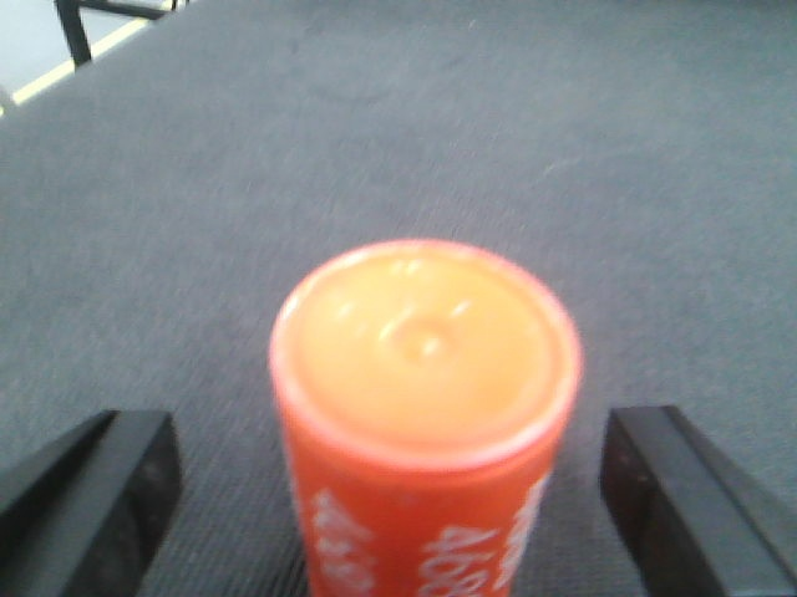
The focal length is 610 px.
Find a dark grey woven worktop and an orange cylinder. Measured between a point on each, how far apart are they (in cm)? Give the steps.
Dark grey woven worktop: at (561, 149), depth ≈ 26.9 cm
Orange cylinder: at (425, 373), depth ≈ 9.1 cm
Offset in the image plane ≈ 9.8 cm
Depth offset = 26.9 − 9.1 = 17.8 cm
Distance = √(offset in the image plane² + depth offset²) = √(9.8² + 17.8²) = 20.3 cm
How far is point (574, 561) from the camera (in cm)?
15.3
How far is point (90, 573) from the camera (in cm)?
7.3
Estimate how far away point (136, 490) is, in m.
0.09
